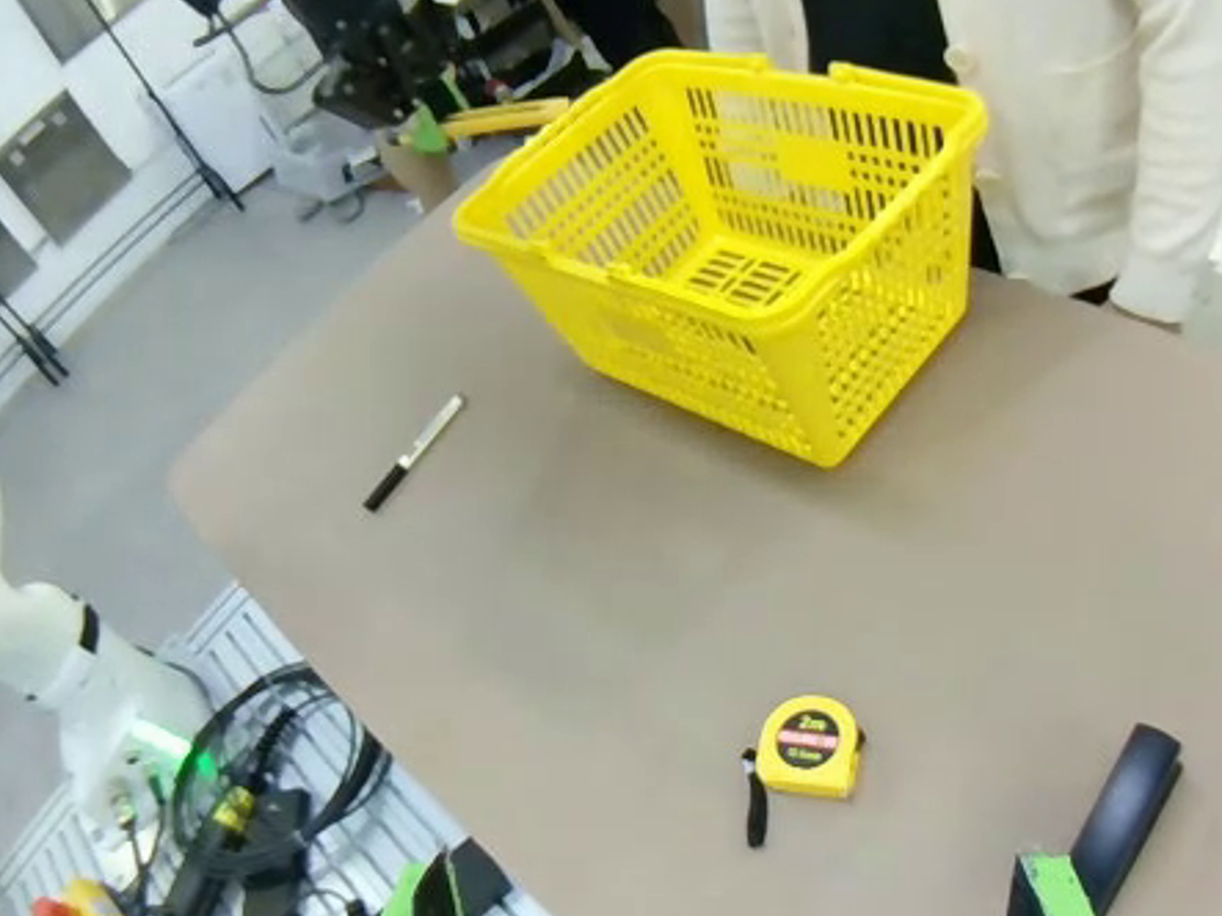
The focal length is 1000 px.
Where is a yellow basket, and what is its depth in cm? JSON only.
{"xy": [737, 233], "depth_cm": 89.2}
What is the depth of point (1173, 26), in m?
0.567
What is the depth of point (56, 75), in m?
3.060
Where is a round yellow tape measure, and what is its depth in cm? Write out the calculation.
Location: (812, 738)
Edge pixels: (751, 785), (858, 726)
Apparent size = √((858 - 751)² + (785 - 726)²) = 122 px
Actual size ≈ 7.4 cm
Depth = focal length × actual size / apparent size = 1000 × 7.4 / 122 = 60.7 cm
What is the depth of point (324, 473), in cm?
92.1
